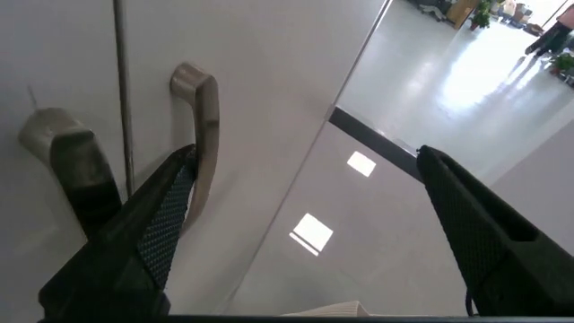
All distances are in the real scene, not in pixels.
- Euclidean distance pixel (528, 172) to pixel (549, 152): 11 cm
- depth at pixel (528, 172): 109 cm
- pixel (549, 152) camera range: 109 cm
